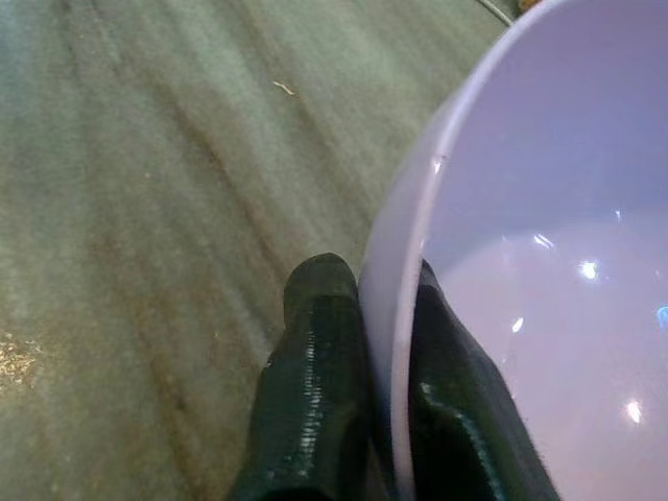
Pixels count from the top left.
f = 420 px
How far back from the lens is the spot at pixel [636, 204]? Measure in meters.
It's roughly 0.140 m from the lens.
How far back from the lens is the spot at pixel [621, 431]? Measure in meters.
It's roughly 0.129 m from the lens.
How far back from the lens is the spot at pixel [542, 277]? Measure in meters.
It's roughly 0.136 m from the lens.
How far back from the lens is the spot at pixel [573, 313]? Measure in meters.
It's roughly 0.138 m from the lens.
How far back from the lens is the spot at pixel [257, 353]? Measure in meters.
It's roughly 0.121 m from the lens.
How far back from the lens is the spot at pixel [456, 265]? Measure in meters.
It's roughly 0.122 m from the lens.
